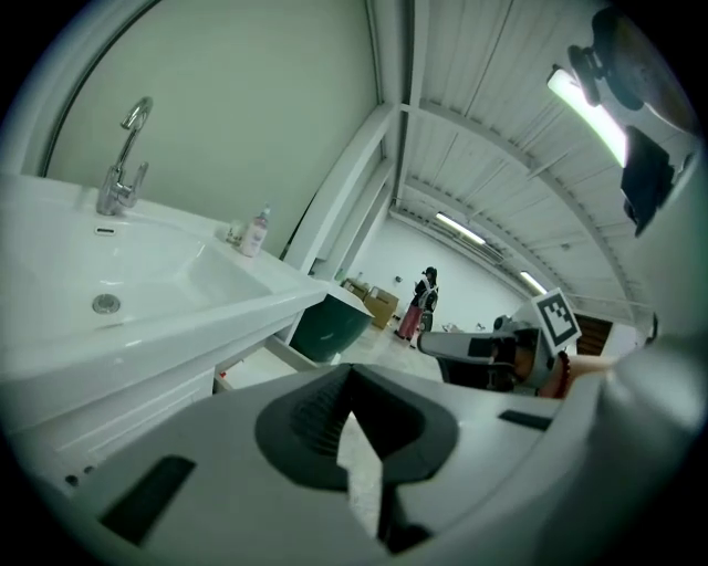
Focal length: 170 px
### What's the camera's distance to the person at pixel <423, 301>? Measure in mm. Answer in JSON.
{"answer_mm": 2619}

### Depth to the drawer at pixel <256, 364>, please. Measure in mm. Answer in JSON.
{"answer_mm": 427}

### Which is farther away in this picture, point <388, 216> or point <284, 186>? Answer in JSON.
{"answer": "point <388, 216>"}

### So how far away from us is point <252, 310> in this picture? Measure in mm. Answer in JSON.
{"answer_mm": 217}

